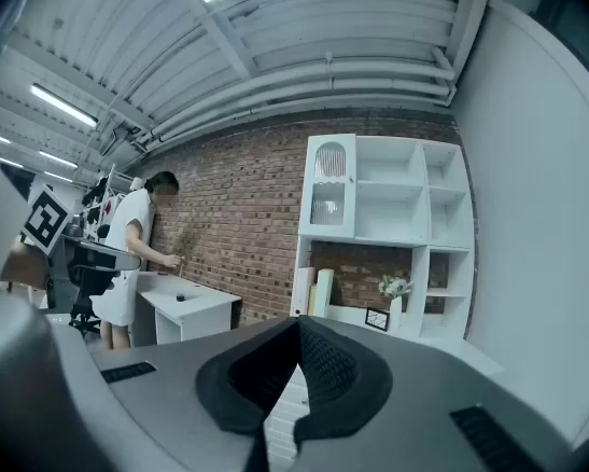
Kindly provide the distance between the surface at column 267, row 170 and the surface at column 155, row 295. About 134 cm
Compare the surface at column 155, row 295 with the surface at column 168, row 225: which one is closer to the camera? The surface at column 155, row 295
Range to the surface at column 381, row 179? About 104 cm
